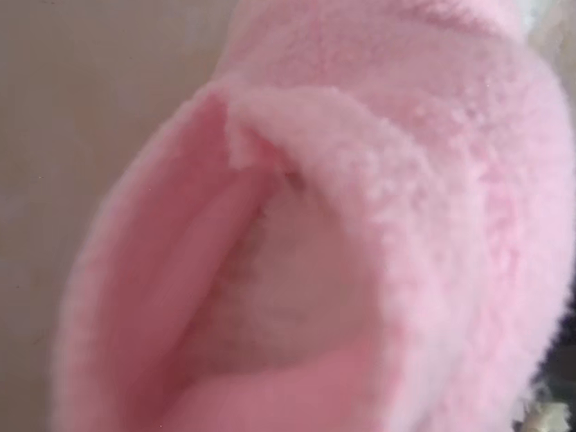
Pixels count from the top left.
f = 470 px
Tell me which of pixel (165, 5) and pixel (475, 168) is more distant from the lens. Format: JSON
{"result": "pixel (165, 5)"}
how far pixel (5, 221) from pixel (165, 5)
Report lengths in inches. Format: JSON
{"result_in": 2.9}
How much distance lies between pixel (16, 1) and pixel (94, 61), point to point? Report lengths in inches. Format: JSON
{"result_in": 0.8}
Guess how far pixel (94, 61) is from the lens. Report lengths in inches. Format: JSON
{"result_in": 5.0}
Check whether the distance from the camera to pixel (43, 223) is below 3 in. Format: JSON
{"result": false}
